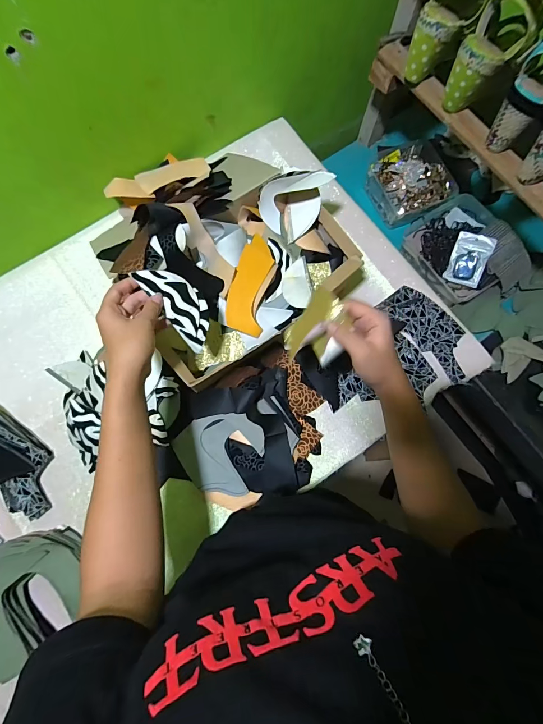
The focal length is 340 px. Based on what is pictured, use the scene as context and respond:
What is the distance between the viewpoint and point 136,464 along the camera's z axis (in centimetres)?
34.1

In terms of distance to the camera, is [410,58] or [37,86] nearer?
[37,86]

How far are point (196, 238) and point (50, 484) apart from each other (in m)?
0.443

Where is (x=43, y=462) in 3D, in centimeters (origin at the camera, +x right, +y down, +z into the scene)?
(-34.7, 15.2, 51.7)

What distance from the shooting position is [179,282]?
41.9 centimetres

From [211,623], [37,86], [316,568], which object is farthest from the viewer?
[37,86]

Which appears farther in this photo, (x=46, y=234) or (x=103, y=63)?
(x=46, y=234)

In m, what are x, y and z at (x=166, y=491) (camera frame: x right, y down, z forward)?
(-0.162, 0.200, 0.526)

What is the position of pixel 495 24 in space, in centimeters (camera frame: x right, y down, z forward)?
(35.8, -53.8, 54.2)

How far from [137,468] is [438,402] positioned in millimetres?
1213

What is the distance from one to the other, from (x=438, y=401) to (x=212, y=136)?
1.138m

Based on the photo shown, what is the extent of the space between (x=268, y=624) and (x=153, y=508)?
18.8cm

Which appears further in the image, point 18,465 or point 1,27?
point 18,465

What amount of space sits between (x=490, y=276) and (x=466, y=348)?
0.205 metres

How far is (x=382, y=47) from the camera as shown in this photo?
57.9 cm

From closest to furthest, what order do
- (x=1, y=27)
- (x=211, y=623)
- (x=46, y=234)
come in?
(x=211, y=623) → (x=1, y=27) → (x=46, y=234)

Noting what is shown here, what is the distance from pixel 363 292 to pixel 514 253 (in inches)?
13.44

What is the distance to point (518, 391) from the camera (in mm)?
692

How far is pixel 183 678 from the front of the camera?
0.172 meters

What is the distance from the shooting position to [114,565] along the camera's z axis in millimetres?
296

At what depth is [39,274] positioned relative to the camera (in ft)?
1.952

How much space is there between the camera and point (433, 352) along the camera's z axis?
0.579 metres

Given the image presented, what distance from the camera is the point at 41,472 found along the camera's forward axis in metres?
0.518
